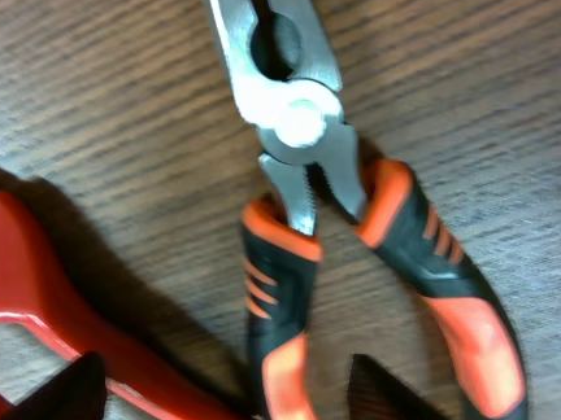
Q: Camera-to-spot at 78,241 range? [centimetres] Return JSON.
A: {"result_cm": 10.0}
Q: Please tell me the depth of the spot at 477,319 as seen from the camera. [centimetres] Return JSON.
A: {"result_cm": 9.4}
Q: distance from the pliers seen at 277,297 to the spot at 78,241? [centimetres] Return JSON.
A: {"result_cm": 5.2}
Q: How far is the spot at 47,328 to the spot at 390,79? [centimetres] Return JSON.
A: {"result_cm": 9.6}
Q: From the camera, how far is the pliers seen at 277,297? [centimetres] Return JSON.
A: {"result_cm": 9.0}
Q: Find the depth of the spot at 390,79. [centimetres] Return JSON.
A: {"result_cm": 9.4}
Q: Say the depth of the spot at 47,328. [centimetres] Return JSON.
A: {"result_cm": 9.2}
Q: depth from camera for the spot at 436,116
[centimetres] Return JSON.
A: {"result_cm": 9.7}
